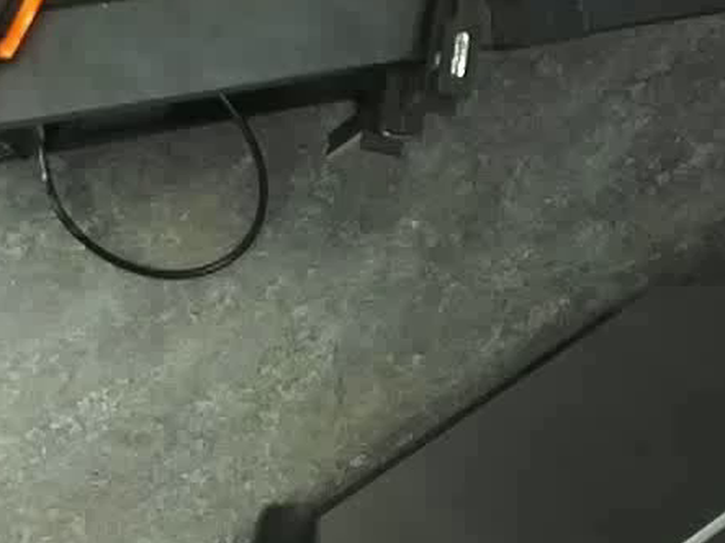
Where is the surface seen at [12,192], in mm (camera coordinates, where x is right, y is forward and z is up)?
(-351, 1236, 78)

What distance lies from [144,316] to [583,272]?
493 mm

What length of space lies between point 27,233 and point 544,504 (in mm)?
640

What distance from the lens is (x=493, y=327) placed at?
1341mm

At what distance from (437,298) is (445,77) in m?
0.80

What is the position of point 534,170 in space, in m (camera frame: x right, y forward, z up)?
(0.194, 1.360, 0.111)

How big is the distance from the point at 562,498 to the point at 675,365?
219mm

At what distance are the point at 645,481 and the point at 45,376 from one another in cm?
68.3

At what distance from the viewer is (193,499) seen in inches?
49.62

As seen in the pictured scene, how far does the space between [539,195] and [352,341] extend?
0.886 feet

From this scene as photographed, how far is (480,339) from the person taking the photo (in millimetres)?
1338

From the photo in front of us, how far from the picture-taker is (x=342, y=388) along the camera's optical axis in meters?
1.30

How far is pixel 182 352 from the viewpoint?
1266 millimetres

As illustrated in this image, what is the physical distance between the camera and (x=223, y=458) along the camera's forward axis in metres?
1.27

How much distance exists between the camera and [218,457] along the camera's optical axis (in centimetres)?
126.8

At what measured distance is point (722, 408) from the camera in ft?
2.73

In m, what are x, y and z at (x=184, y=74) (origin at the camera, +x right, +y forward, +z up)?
(-0.078, 0.543, 0.086)

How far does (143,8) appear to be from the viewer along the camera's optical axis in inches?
21.21
